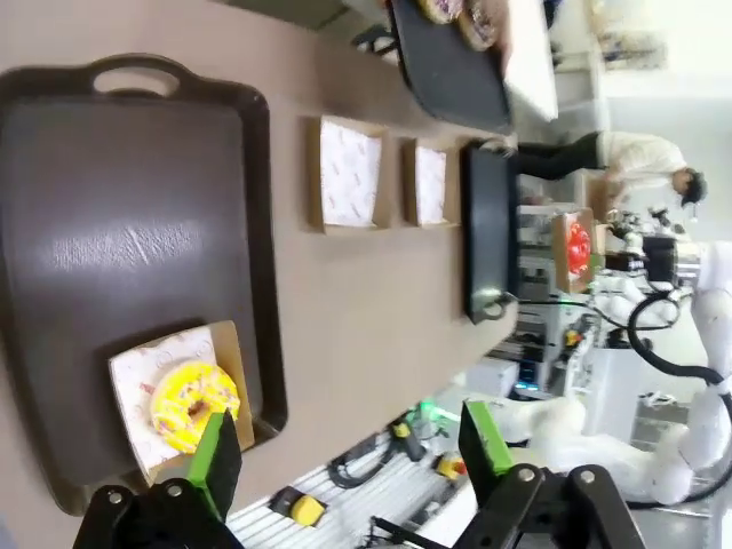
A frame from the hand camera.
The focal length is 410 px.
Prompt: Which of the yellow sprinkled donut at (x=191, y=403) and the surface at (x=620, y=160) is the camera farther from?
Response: The surface at (x=620, y=160).

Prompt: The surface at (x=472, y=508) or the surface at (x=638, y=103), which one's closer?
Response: The surface at (x=472, y=508).

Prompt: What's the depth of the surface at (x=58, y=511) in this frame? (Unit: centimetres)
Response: 27.9 centimetres.

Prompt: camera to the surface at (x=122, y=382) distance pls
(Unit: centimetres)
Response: 31.9 centimetres.

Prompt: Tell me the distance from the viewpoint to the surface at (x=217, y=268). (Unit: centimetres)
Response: 41.6 centimetres.

